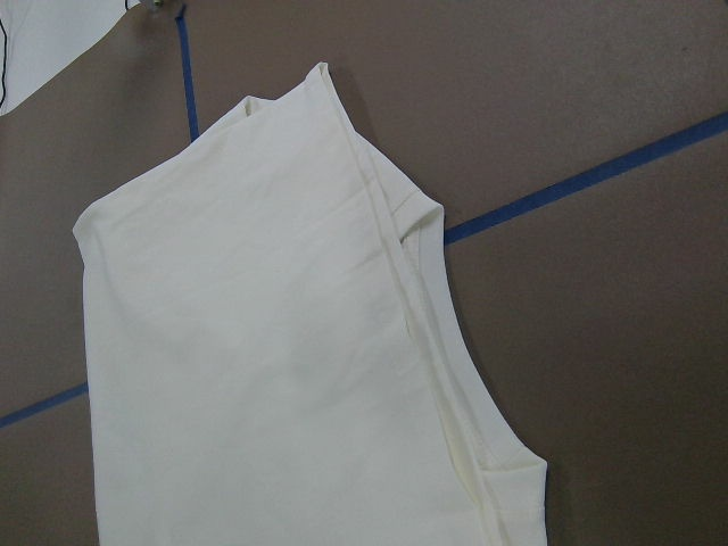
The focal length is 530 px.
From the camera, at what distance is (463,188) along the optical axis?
34.6 cm

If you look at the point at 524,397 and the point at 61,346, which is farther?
the point at 61,346

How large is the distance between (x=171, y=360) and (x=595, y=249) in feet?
1.08

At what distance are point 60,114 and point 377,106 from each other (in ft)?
1.42

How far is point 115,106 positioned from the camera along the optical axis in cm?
56.6

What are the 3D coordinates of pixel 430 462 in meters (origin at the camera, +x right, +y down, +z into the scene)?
(0.038, 0.112, 0.309)

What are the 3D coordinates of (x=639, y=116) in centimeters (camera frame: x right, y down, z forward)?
(15.9, -9.0, 30.4)

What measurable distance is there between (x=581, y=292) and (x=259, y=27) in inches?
14.72

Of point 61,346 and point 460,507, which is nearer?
point 460,507

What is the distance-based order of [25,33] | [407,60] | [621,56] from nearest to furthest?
1. [621,56]
2. [407,60]
3. [25,33]

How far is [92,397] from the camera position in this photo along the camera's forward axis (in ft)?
1.52

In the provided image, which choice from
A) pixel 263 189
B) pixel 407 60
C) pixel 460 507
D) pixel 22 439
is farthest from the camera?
pixel 22 439

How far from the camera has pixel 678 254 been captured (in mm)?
277

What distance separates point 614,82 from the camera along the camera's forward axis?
0.32 meters

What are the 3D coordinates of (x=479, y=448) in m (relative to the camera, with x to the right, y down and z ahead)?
(0.065, 0.101, 0.299)

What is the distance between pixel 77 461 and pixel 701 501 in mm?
462

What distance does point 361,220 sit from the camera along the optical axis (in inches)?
14.81

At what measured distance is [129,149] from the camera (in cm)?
53.4

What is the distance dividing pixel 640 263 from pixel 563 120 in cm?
10.2

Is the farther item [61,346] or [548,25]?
[61,346]

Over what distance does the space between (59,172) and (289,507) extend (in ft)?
1.52

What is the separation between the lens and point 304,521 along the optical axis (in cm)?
33.9

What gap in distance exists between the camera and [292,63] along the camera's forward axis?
1.487 ft
